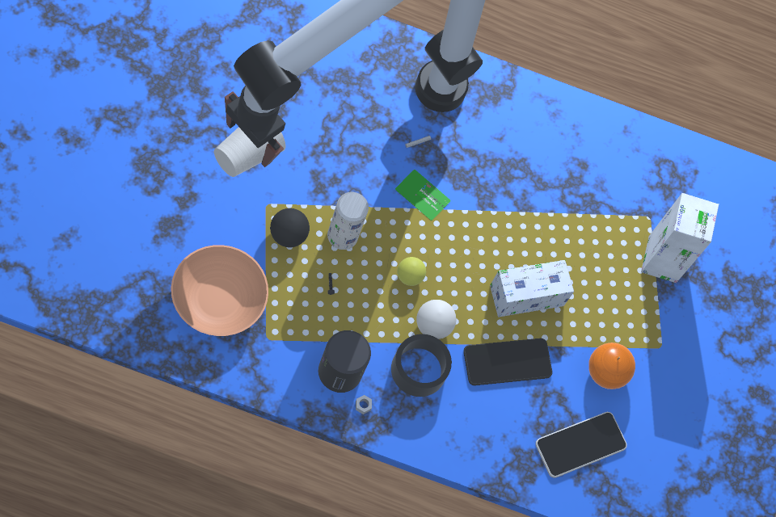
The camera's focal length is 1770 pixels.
Work out how far the box at (680, 237) is from the camera's viewpoint. I need it in metres. Round it.

2.9 meters

Estimate the camera's range to the spot at (670, 302). I need it in metres. Round it.

3.1 meters

What's the depth to the ball at (411, 271)? I need it in metres. Round it.

3.0 meters

